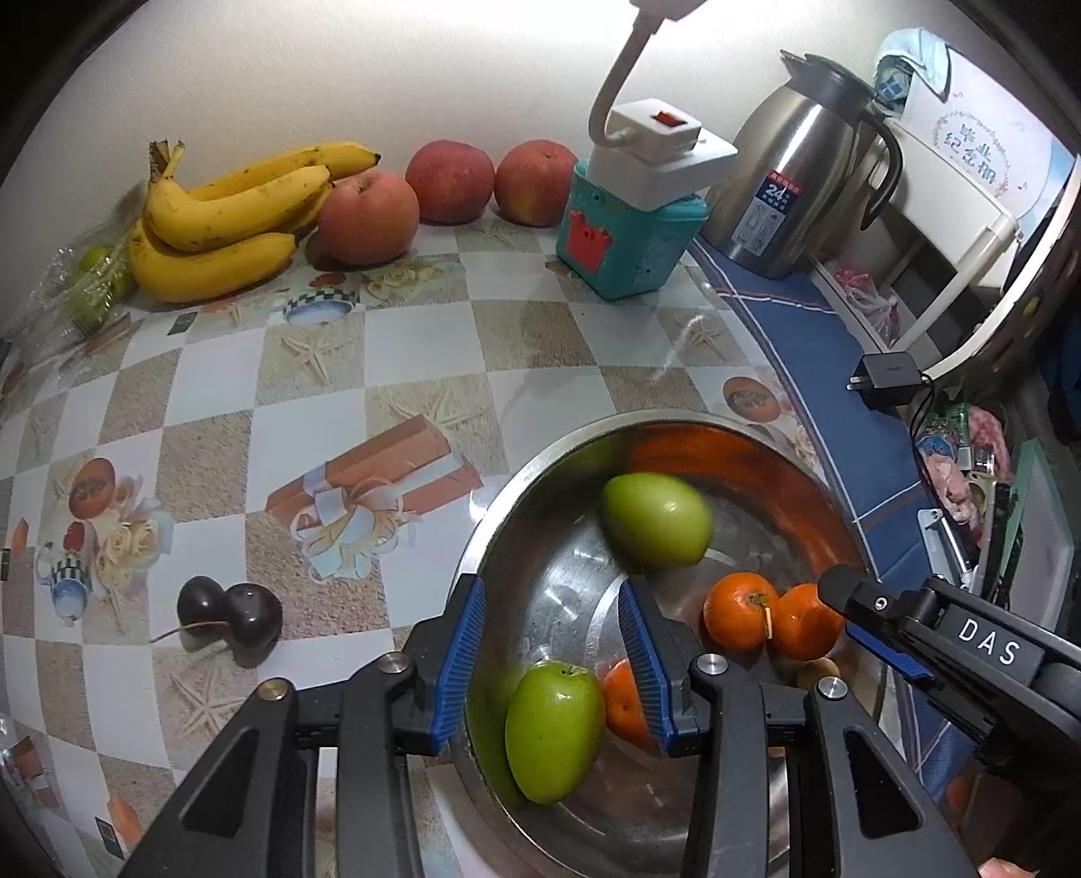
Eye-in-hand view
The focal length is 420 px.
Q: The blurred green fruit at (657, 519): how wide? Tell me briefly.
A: I'd estimate 2.0in.
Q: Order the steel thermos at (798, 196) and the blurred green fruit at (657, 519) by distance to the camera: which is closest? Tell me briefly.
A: The blurred green fruit is closest.
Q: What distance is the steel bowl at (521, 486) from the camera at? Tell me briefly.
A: Close to 6.3in.
